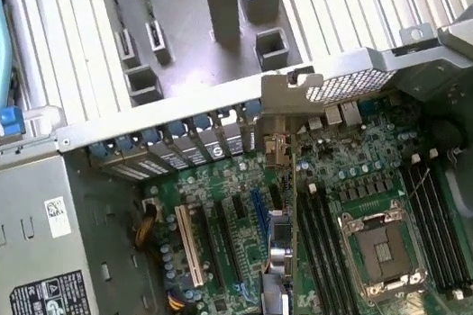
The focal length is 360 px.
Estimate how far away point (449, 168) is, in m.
0.384
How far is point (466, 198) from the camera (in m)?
0.370
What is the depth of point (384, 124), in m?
0.395
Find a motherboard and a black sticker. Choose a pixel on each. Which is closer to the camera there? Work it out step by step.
Motherboard: pixel (386, 283), depth ≈ 37.3 cm
Black sticker: pixel (50, 310), depth ≈ 23.2 cm
Depths: 23.2 < 37.3
Answer: black sticker
